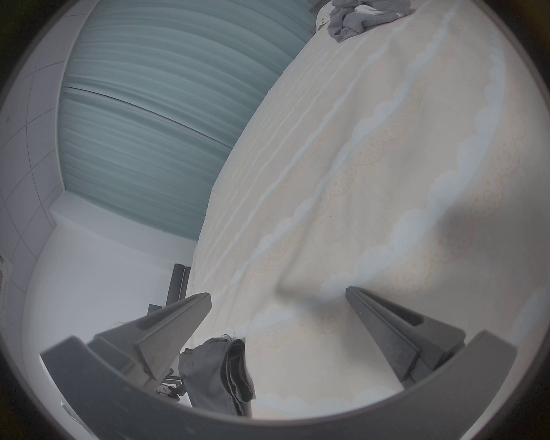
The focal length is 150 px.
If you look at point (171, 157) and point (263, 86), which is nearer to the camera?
point (263, 86)

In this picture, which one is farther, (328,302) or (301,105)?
(301,105)

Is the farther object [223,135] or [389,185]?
[223,135]

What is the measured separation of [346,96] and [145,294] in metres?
2.512

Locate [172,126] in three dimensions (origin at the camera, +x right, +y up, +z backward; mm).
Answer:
(-958, 879, -1075)

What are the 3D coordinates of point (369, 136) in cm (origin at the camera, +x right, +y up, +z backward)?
(7.3, 6.4, -9.3)

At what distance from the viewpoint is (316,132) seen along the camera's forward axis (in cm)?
15.9

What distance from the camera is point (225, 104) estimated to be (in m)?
1.045

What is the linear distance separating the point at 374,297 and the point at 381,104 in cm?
14.4

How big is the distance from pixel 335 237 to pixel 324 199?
0.036 m

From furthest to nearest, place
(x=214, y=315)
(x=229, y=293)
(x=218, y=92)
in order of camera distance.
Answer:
(x=218, y=92) > (x=214, y=315) > (x=229, y=293)

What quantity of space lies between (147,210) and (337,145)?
241.9 centimetres

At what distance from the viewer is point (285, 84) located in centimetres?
44.5

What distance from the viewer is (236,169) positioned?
0.515 m

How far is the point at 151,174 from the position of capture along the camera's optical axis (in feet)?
4.458

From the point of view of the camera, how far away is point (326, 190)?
0.117m

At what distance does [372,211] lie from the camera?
7.8 cm

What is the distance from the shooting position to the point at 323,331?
7.5cm

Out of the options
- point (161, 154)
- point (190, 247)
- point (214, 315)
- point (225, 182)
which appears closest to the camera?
point (214, 315)

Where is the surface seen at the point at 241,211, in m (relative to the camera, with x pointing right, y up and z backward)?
(-0.065, 0.018, -0.288)

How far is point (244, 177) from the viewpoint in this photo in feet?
1.193

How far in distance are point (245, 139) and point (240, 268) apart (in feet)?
2.050

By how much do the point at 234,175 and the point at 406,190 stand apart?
1.717 feet
